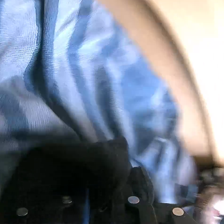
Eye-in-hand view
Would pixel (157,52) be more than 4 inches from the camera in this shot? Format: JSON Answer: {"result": true}
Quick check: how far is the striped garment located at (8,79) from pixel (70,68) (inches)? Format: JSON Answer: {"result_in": 2.3}
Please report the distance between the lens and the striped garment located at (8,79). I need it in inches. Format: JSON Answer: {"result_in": 3.5}
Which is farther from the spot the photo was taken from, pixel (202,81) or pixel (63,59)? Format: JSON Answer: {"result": "pixel (202,81)"}
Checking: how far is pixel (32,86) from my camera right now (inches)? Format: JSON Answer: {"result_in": 4.1}
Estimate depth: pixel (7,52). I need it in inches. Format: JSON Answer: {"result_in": 3.3}
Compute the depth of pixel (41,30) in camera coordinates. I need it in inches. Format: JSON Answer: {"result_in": 4.0}
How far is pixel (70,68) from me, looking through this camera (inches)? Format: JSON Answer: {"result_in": 5.1}
